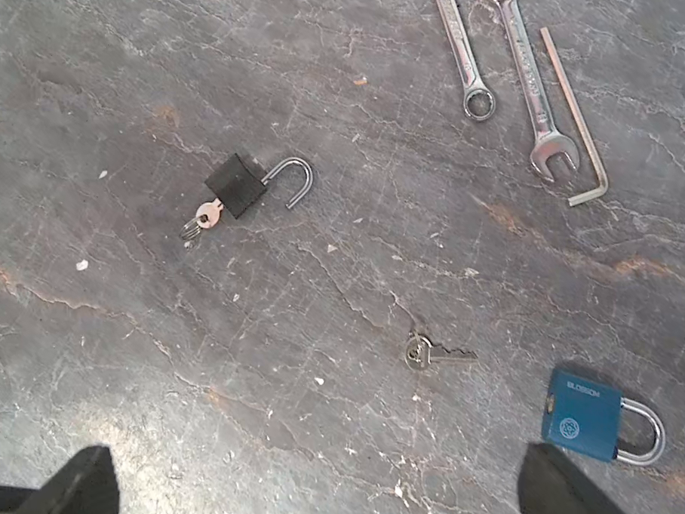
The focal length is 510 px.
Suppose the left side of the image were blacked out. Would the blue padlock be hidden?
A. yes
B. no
B.
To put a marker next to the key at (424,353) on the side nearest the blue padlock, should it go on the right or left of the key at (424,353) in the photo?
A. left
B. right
B.
